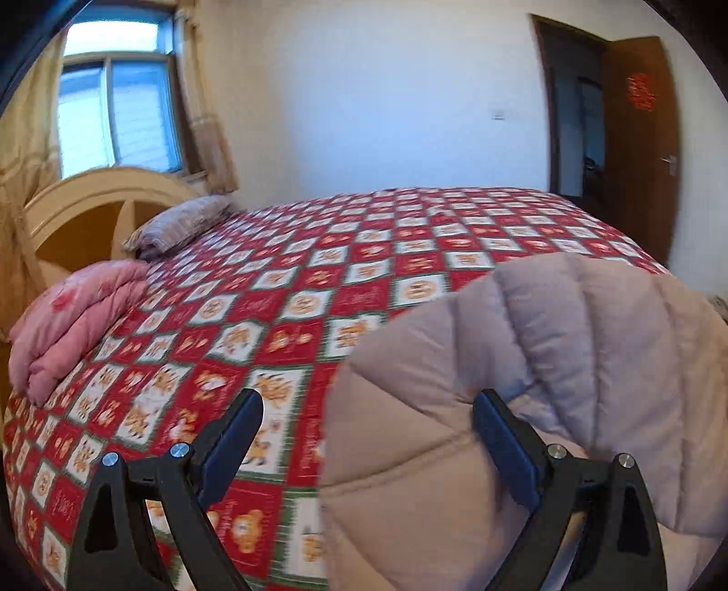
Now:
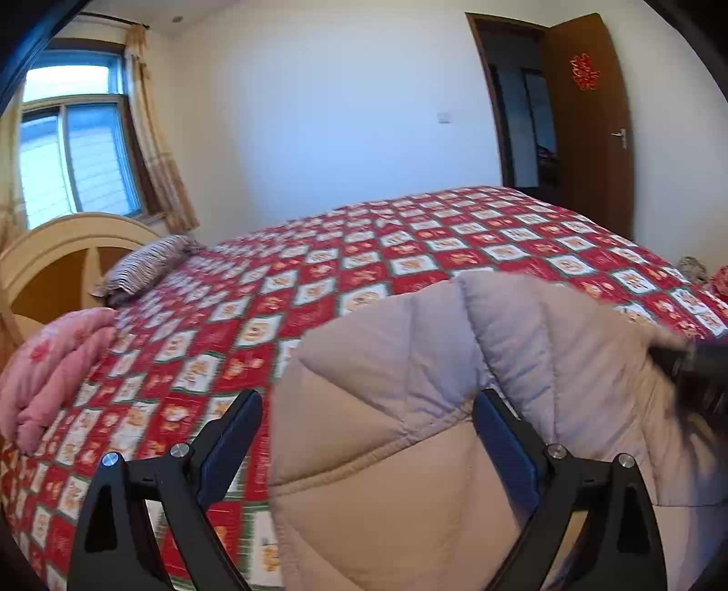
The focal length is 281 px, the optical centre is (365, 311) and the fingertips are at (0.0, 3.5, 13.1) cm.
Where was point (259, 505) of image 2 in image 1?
[302, 491]
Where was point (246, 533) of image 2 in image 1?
[285, 520]
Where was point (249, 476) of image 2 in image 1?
[293, 459]
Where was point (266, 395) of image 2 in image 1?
[314, 374]
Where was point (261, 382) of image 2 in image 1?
[309, 359]
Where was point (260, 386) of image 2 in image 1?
[307, 363]
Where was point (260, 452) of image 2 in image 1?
[306, 435]
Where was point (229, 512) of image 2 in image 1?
[267, 495]
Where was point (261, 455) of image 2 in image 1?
[308, 438]
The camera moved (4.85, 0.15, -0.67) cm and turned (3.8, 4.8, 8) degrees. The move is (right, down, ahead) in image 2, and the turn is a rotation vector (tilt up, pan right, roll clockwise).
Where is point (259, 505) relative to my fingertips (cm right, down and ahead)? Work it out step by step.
In image 1: (302, 491)
Lens distortion: too large to triangulate
Depth ~ 19.5 cm
Right of the camera ~ -9.6 cm
Down from the camera ~ 17.6 cm
Offset = (right, down, depth) - fingertips = (-9.6, 17.6, 19.5) - (0.0, 3.5, 13.1) = (-9.6, 14.1, 6.4) cm
Between the fingers? no
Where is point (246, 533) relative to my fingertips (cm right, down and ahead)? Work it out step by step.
In image 1: (285, 520)
Lens distortion: too large to triangulate
Depth ~ 17.0 cm
Right of the camera ~ -10.4 cm
Down from the camera ~ 19.5 cm
Offset = (right, down, depth) - fingertips = (-10.4, 19.5, 17.0) - (0.0, 3.5, 13.1) = (-10.4, 16.0, 3.9) cm
Between the fingers? no
